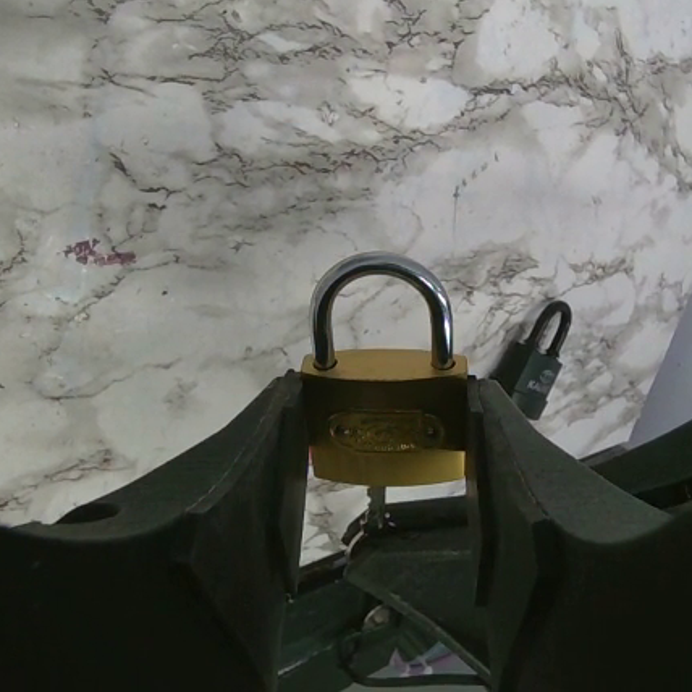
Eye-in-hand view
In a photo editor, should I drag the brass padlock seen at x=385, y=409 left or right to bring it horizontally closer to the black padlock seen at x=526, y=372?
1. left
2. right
2

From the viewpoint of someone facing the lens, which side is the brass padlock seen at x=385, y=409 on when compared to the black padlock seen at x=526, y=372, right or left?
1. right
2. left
1

